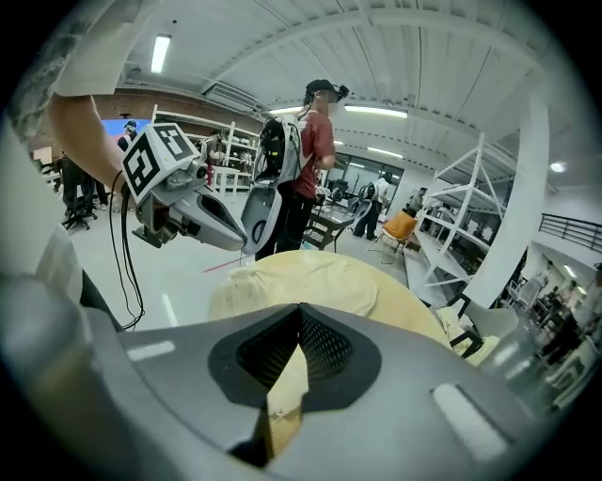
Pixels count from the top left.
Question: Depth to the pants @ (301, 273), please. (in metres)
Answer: 0.370 metres.

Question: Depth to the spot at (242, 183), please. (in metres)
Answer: 4.392 metres.

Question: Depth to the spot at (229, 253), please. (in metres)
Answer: 1.552 metres.

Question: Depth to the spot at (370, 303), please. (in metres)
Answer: 0.320 metres.

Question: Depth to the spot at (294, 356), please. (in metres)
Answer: 0.182 metres.

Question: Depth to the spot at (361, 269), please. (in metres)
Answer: 0.481 metres.

